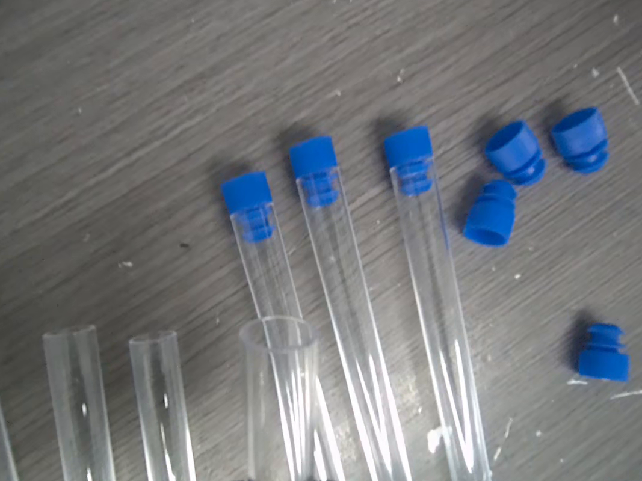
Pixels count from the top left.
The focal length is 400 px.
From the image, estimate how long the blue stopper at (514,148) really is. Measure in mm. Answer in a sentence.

The length of the blue stopper at (514,148) is about 22 mm.

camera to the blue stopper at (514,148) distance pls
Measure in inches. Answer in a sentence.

From where the picture was taken, the blue stopper at (514,148) is about 5.6 in away.

